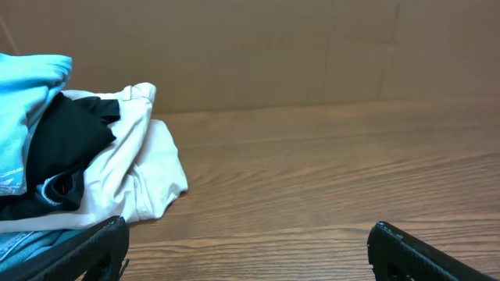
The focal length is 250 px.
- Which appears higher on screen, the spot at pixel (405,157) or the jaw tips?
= the spot at pixel (405,157)
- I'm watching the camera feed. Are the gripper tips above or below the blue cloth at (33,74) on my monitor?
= below
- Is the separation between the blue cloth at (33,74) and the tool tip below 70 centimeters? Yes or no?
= yes
